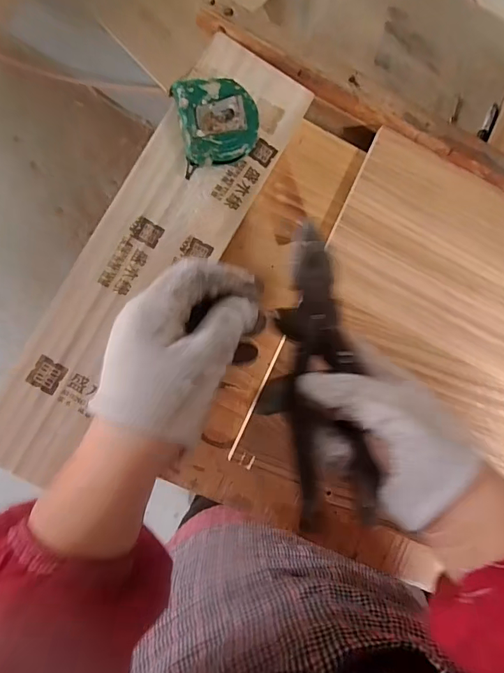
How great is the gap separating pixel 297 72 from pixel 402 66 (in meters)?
0.219

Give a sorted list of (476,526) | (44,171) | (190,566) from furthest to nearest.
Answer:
(44,171)
(190,566)
(476,526)

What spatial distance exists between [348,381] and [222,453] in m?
0.147

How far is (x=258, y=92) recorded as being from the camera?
34.2cm

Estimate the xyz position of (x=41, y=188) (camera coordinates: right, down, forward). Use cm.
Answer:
(-51.2, -35.9, 106.6)

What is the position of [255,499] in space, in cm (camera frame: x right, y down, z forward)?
(0.3, 13.4, 36.0)

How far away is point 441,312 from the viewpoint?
37.5 cm

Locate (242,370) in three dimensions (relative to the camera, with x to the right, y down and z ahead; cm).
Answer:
(-0.8, 2.7, 36.0)

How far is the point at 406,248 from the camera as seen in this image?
369 millimetres

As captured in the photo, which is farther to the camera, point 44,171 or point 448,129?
point 44,171

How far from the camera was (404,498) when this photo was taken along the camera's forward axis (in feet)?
0.823

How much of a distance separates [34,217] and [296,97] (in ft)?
3.049

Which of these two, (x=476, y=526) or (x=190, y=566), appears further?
(x=190, y=566)

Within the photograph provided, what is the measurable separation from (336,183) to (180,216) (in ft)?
0.445

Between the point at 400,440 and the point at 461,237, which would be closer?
the point at 400,440

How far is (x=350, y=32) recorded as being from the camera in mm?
473

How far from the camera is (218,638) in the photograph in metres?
0.367

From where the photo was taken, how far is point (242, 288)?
10.03 inches

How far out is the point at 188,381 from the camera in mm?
219

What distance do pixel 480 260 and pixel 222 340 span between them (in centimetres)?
26.3

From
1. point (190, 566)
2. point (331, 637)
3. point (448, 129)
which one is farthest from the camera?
point (190, 566)

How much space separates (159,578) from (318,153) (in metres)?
0.334

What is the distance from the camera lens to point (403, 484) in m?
0.248
